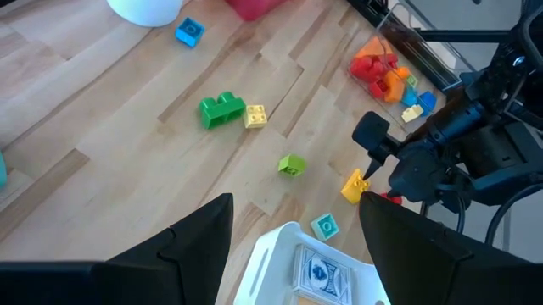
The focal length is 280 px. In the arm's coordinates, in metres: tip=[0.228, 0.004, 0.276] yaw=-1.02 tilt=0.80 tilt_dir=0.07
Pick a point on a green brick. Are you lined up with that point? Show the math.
Green brick: pixel (222, 109)
Going straight down, the gripper lands at: (187, 236)
Offset right in the picture ≈ 0.028 m
Offset up in the picture ≈ 0.178 m
Picture right, in the arm's axes = (cos(yaw), sin(yaw)) = (cos(-1.02), sin(-1.02)) = (0.523, -0.852)
Picture up, in the arm's axes = (-sin(yaw), cos(yaw)) = (0.852, 0.523)
Move = offset right × picture right + offset up × picture up = 0.028 × (0.523, -0.852) + 0.178 × (0.852, 0.523) = (0.166, 0.069) m
Target = tip + move = (0.228, 0.004) + (0.166, 0.069) = (0.394, 0.073) m
Distance to move = √(0.166² + 0.069²) = 0.180 m
Lined up (within 0.02 m)? 0.180 ≥ 0.02, so no
